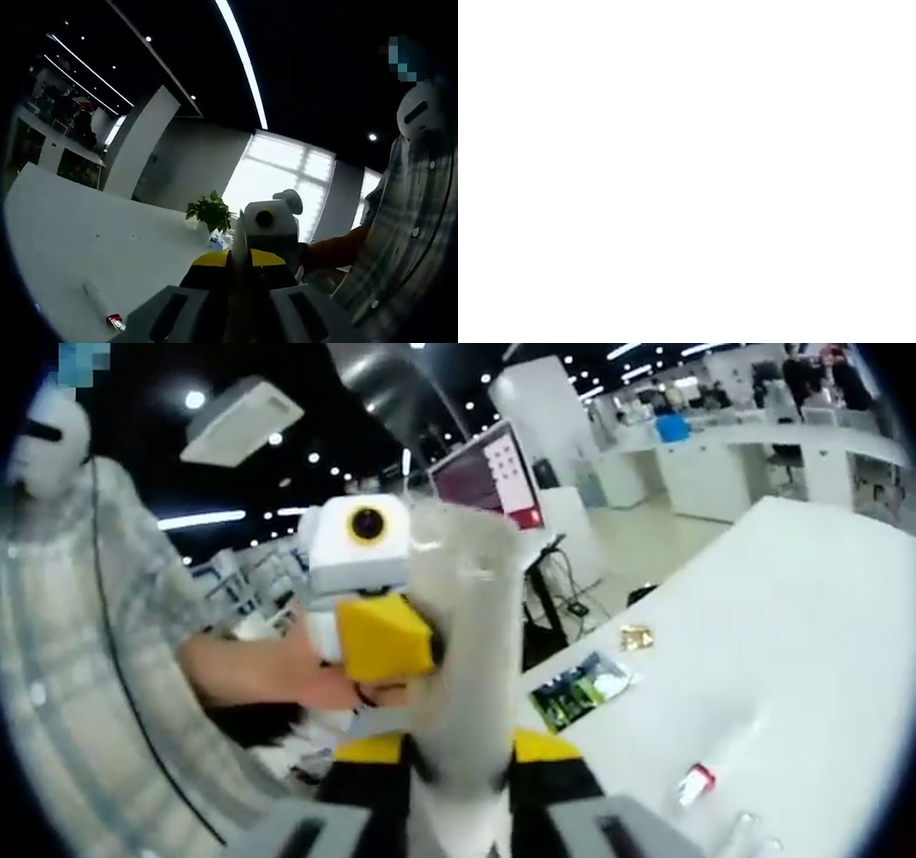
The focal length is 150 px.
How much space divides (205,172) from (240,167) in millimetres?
717

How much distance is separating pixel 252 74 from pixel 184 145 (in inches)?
91.62

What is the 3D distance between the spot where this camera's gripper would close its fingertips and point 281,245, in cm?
8.9

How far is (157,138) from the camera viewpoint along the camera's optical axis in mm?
2611

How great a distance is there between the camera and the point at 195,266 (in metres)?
0.08

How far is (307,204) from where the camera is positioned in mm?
2385

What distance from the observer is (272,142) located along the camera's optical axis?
2.88 m

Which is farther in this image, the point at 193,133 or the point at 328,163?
the point at 193,133

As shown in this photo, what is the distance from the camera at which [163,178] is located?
3.12m

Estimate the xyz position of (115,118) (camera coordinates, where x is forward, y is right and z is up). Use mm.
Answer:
(4421, -5052, 2601)

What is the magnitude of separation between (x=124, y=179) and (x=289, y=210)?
2.94m

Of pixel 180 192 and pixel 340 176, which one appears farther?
pixel 180 192

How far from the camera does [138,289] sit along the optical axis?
0.28 metres

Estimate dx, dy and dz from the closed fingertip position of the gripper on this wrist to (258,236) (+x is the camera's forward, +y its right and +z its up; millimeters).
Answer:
(63, 32, -22)

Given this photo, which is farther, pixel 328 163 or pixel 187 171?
pixel 187 171

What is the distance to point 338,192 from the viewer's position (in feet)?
7.58

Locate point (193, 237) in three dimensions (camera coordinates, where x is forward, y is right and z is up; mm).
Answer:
(1016, -309, -413)

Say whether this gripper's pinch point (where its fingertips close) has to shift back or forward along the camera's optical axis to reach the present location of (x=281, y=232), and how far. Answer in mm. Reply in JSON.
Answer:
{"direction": "forward", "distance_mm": 52}

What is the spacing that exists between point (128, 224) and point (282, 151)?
2708 mm

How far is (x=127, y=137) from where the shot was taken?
2021 millimetres

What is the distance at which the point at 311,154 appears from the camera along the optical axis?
2.63 metres

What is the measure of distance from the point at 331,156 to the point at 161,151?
12.598 ft

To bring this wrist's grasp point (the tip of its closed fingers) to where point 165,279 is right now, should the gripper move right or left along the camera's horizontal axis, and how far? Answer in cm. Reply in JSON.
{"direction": "left", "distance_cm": 24.2}

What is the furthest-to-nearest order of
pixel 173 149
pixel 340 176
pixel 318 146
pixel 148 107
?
pixel 173 149, pixel 318 146, pixel 340 176, pixel 148 107

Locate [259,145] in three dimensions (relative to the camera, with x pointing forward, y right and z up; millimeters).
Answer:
(2916, 463, 703)

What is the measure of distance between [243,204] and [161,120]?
225.0cm

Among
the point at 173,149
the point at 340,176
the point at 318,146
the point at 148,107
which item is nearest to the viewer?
the point at 148,107
